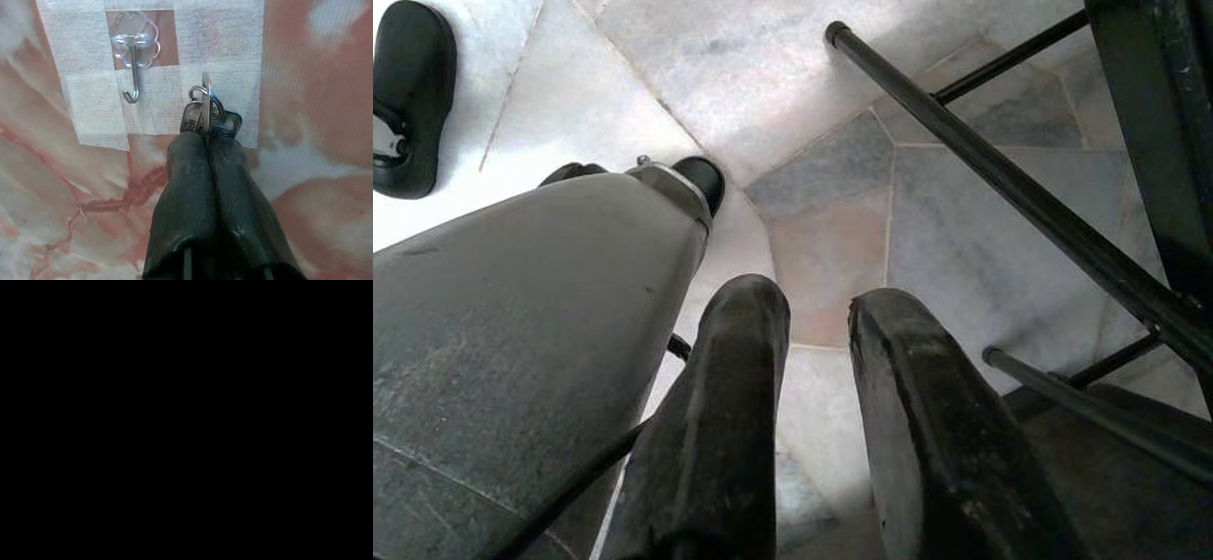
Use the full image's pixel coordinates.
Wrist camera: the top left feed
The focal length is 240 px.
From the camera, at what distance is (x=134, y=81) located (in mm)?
113

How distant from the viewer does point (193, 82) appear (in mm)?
107

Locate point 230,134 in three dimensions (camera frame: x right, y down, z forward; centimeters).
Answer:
(2.0, -0.2, 11.2)

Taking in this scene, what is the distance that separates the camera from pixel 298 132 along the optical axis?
107 mm

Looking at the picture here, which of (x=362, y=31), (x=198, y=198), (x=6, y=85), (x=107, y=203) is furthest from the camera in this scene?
(x=107, y=203)

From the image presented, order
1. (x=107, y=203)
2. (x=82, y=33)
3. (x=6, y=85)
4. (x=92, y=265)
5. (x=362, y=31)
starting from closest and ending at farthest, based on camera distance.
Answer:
(x=362, y=31) < (x=82, y=33) < (x=6, y=85) < (x=107, y=203) < (x=92, y=265)

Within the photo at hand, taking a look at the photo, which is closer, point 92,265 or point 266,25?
point 266,25

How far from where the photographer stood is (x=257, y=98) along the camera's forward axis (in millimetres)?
104

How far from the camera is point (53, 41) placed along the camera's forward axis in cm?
11.4

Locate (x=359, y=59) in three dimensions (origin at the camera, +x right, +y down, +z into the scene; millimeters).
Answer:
(65, -30, 89)

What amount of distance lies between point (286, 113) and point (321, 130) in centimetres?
1.8

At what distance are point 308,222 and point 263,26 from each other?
106 millimetres

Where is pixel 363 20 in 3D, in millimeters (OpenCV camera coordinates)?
(62, -42, 83)

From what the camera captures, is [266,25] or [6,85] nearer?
[266,25]

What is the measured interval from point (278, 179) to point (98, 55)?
10.8 cm

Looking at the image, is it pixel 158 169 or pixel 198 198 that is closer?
pixel 198 198

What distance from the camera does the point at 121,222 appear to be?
0.17 metres

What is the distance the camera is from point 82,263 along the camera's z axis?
0.22 metres

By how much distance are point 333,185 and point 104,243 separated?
6.77 inches

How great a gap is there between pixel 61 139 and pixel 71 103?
2.9 cm

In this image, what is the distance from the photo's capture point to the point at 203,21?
0.10m

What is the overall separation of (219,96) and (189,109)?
0.052ft

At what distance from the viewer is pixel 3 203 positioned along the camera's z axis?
0.662 ft
